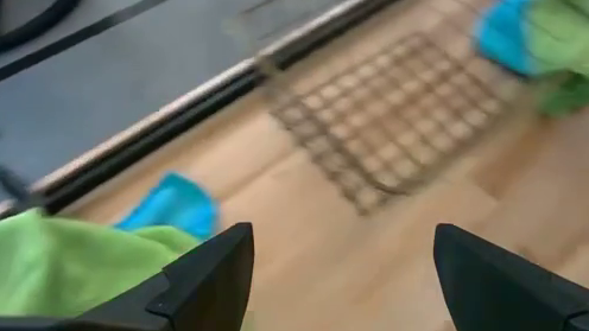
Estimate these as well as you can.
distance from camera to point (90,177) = 404 millimeters
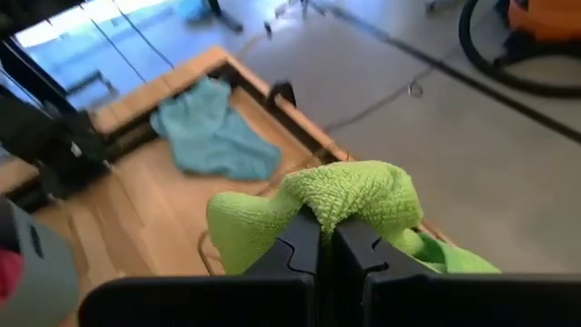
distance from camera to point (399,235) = 107 millimeters
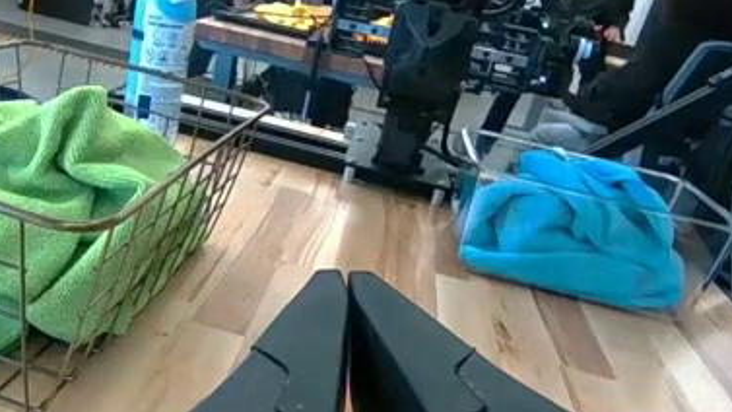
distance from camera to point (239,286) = 472 millimeters
